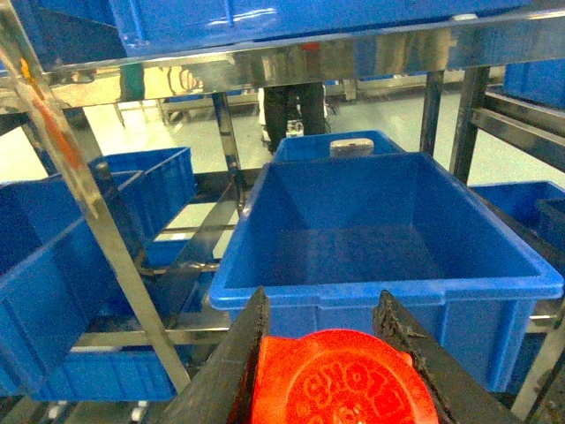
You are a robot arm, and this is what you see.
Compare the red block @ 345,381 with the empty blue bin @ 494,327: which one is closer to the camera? The red block.
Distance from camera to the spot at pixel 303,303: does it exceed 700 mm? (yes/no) No.
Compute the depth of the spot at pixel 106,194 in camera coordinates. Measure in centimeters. 45.6 cm.
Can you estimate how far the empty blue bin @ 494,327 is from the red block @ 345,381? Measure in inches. 14.5 in.
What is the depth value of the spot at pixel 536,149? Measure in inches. 29.1 in.
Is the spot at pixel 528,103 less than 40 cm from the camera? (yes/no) No.
